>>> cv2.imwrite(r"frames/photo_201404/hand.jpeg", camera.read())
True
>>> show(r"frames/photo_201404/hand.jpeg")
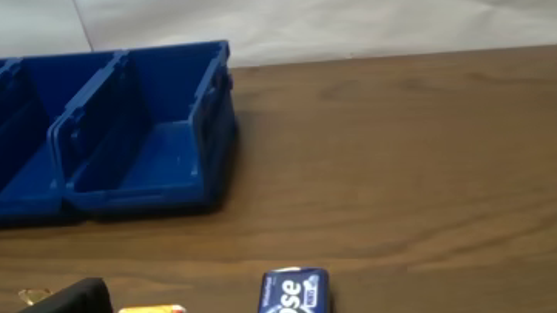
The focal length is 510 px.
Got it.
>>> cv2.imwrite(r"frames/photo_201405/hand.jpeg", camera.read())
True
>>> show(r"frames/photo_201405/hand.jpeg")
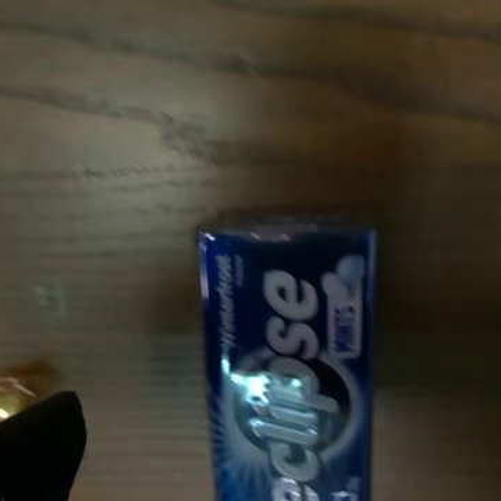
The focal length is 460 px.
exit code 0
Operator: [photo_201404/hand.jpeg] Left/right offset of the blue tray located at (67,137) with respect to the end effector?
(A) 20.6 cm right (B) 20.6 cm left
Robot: (B)
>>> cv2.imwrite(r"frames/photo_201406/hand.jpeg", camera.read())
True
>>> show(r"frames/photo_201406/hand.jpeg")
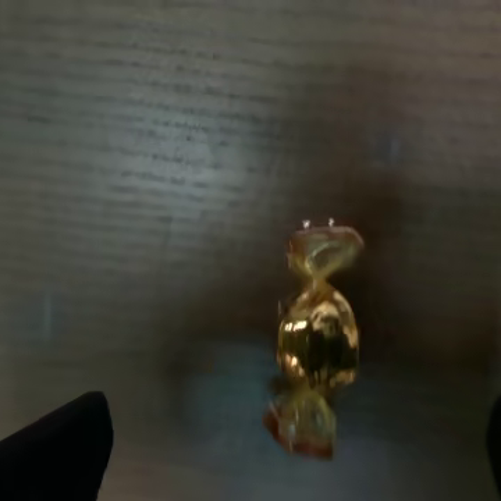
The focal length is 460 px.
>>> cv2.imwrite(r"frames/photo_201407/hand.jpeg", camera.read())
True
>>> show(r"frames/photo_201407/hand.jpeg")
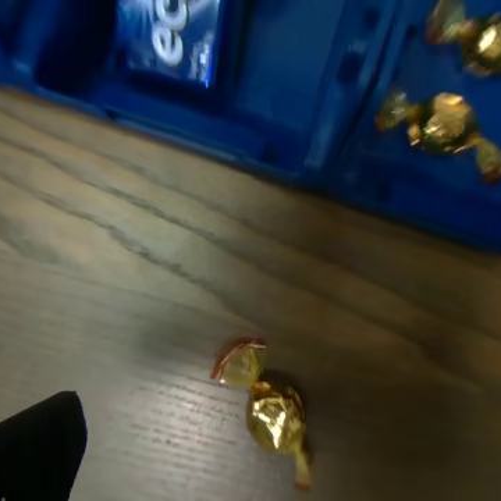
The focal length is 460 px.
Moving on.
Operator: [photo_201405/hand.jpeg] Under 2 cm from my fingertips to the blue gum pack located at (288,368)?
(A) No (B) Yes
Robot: (B)
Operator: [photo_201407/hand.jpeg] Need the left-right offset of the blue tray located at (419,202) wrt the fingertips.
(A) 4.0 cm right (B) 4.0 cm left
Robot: (A)
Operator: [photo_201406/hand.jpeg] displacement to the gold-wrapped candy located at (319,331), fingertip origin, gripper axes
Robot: 0.3 cm right / 0.9 cm up / 1.1 cm forward
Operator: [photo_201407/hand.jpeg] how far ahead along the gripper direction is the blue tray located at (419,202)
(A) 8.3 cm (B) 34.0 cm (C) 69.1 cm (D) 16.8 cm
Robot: (A)
